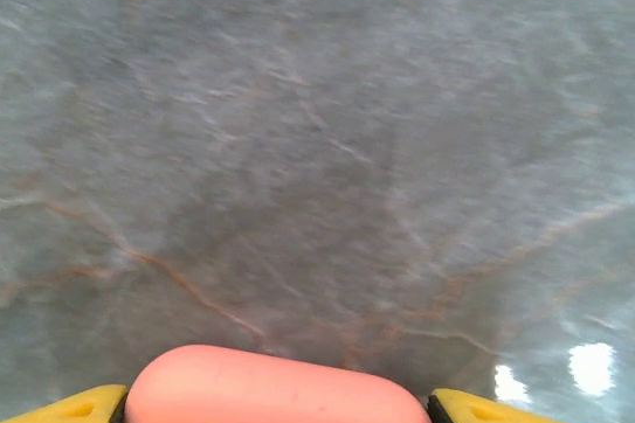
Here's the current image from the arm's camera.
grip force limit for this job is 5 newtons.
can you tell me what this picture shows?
a rounded salmon-pink object sits between two yellow gripper fingers, above a shiny grey marbled surface with rusty veins.
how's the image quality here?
it's a bit blurry and grainy, with a couple of bright reflections at the lower right.
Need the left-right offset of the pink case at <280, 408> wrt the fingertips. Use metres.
left by 0.001
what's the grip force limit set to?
the grip force limit is 5 newtons.
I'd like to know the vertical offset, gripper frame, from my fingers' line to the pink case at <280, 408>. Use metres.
up by 0.014
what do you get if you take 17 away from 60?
60 minus 17 is 43.
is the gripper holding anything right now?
yes, there's a smooth, rounded pinkish object between its yellow fingers.
